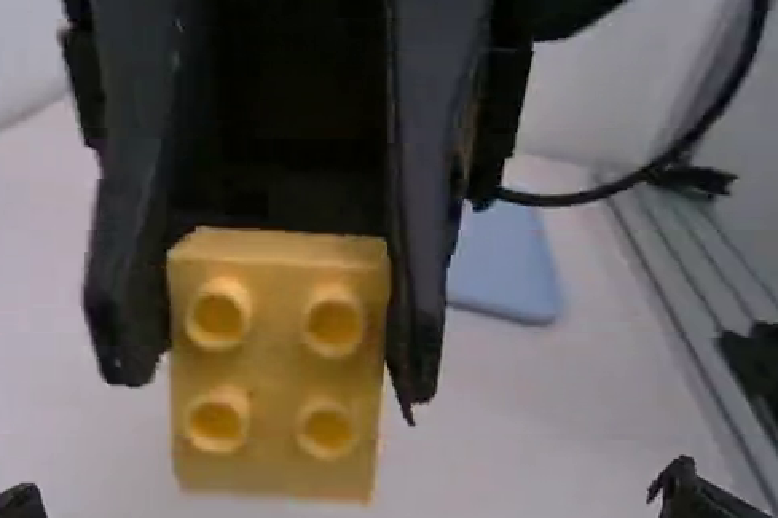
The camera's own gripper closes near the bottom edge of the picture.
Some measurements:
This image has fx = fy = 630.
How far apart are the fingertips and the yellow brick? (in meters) 0.027 meters
